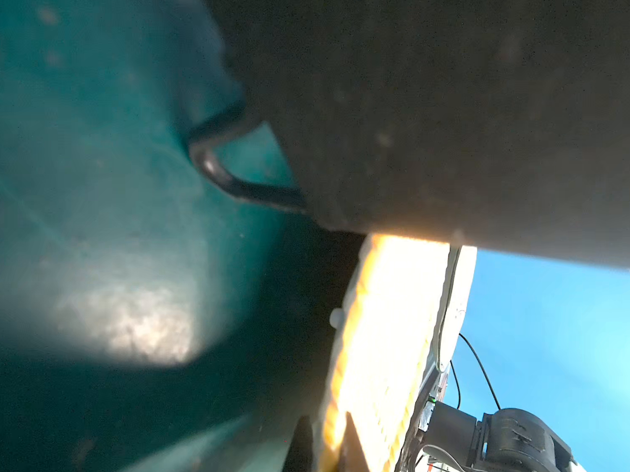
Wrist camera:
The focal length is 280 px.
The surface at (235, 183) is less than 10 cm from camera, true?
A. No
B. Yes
B. Yes
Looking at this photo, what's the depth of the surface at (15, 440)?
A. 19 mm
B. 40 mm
B. 40 mm
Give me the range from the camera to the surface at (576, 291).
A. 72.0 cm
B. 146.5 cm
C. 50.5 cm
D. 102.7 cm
C. 50.5 cm
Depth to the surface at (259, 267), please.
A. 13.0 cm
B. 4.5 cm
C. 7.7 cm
C. 7.7 cm
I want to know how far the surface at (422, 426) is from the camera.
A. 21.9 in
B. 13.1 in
B. 13.1 in
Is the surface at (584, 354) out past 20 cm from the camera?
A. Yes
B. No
A. Yes
